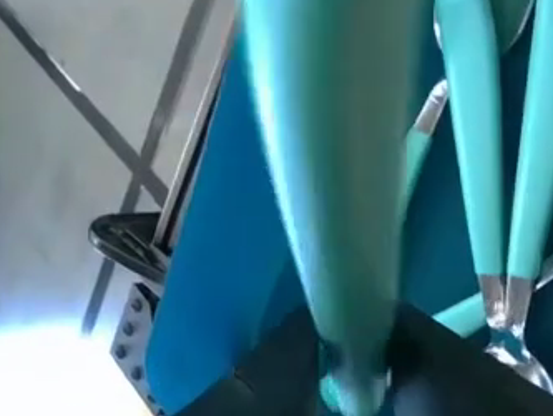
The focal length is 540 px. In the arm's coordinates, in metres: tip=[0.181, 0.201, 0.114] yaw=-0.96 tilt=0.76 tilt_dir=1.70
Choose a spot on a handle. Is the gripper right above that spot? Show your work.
Handle: pixel (349, 350)
Going straight down, the gripper lands at: (529, 279)
Error right in the picture ≈ 0.011 m (as if seen from straight overhead; perspective puts the point's pixel left of the landing spot)
Error up in the picture ≈ 0.000 m
Picture right, in the arm's axes = (cos(yaw), sin(yaw)) = (cos(-0.96), sin(-0.96)) = (0.574, -0.819)
Picture up, in the arm's axes = (-sin(yaw), cos(yaw)) = (0.819, 0.574)
Move = error right * picture right + error up * picture up = 0.011 * (0.574, -0.819) + 0.000 * (0.819, 0.574) = (0.006, -0.009) m
Goal = tip + move = (0.181, 0.201) + (0.006, -0.009) = (0.187, 0.192) m
Length of the move = sqrt(0.006^2 + (-0.009)^2) = 0.011 m
Lined up (within 0.02 m)? 0.011 < 0.02, so yes
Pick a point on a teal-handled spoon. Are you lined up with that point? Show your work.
Teal-handled spoon: pixel (318, 125)
Going straight down, the gripper lands at: (529, 279)
Error right in the picture ≈ 0.024 m (as if seen from straight overhead; perspective puts the point's pixel left of the landing spot)
Error up in the picture ≈ 0.032 m
Picture right, in the arm's axes = (cos(yaw), sin(yaw)) = (cos(-0.96), sin(-0.96)) = (0.574, -0.819)
Picture up, in the arm's axes = (-sin(yaw), cos(yaw)) = (0.819, 0.574)
Move = error right * picture right + error up * picture up = 0.024 * (0.574, -0.819) + 0.032 * (0.819, 0.574) = (0.040, -0.001) m
Goal = tip + move = (0.181, 0.201) + (0.040, -0.001) = (0.221, 0.200) m
Length of the move = sqrt(0.040^2 + (-0.001)^2) = 0.040 m
Lined up (within 0.02 m)? 0.040 >= 0.02, so no
